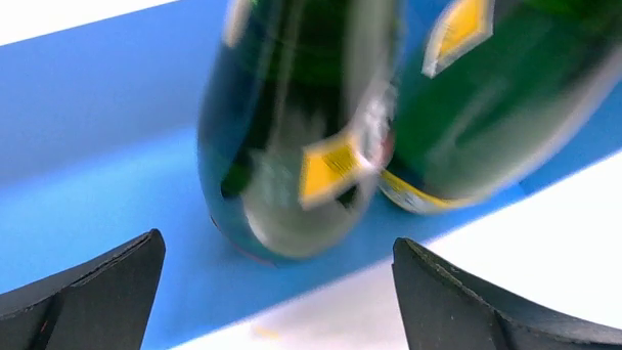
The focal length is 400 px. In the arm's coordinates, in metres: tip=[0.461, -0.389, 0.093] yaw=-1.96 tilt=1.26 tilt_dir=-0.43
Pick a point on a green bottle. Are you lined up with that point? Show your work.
Green bottle: pixel (518, 61)
Where the gripper would land if lowered vertically: (277, 244)
Offset right in the picture ≈ 0.064 m
Offset up in the picture ≈ 0.040 m
Picture right, in the arm's axes = (cos(yaw), sin(yaw)) = (cos(-1.96), sin(-1.96)) = (-0.379, -0.925)
Picture up, in the arm's axes = (-sin(yaw), cos(yaw)) = (0.925, -0.379)
Move = offset right × picture right + offset up × picture up = 0.064 × (-0.379, -0.925) + 0.040 × (0.925, -0.379) = (0.013, -0.074) m
Target = tip + move = (0.461, -0.389) + (0.013, -0.074) = (0.474, -0.463) m
Length of the move = √(0.013² + (-0.074)²) = 0.075 m
Lined up (within 0.02 m)? 0.075 ≥ 0.02, so no
